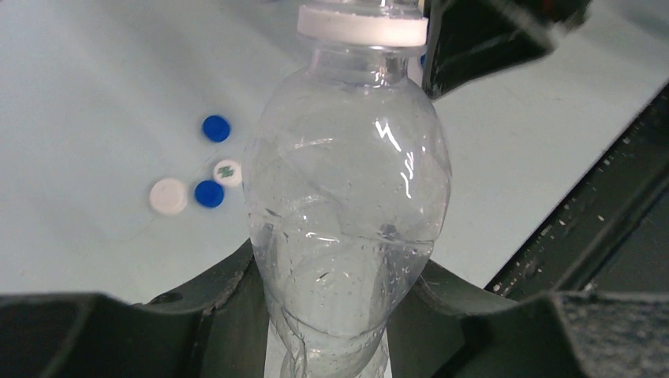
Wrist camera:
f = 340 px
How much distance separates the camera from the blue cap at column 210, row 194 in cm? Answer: Around 37.0 cm.
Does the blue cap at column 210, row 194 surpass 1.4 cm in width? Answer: Yes.
